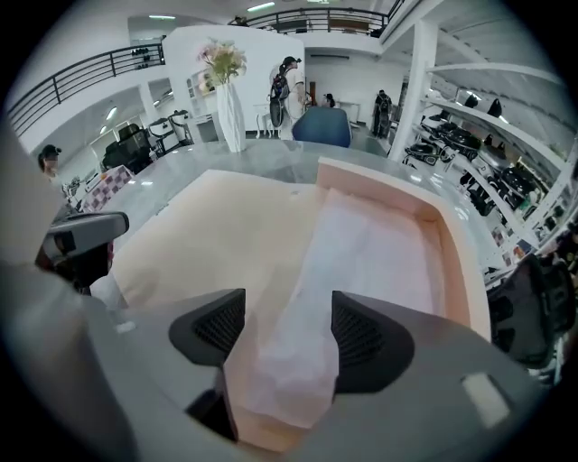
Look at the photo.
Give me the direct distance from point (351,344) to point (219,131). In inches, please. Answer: roughly 158.4 inches
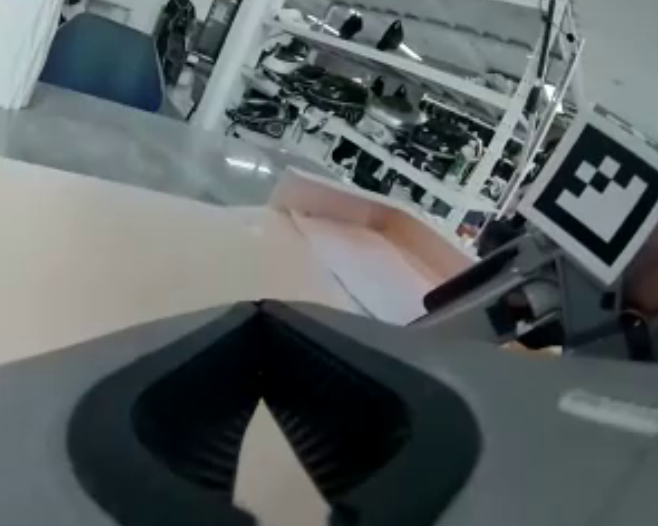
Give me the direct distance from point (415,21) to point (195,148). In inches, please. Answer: roughly 89.2 inches
